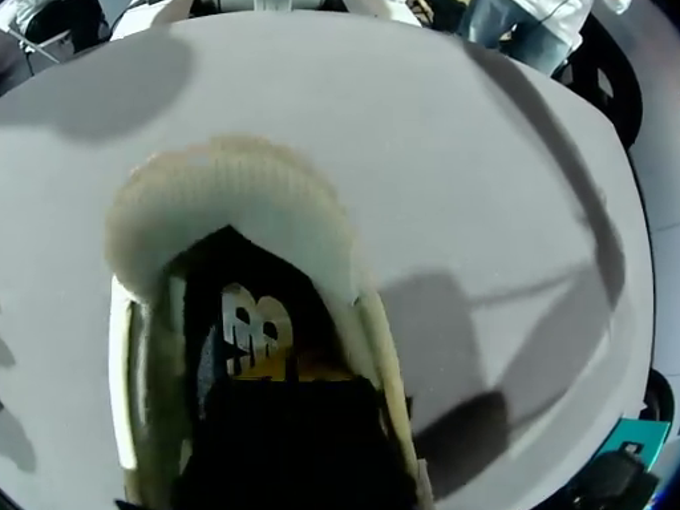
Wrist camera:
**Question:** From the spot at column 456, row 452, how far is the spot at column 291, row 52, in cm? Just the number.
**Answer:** 33.6

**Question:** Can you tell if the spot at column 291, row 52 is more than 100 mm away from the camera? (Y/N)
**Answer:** Y

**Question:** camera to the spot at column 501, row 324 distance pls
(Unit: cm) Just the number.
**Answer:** 18.2

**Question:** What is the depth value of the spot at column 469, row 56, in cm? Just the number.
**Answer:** 24.3

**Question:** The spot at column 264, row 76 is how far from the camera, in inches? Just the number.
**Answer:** 6.9

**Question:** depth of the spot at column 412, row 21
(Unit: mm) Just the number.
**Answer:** 554

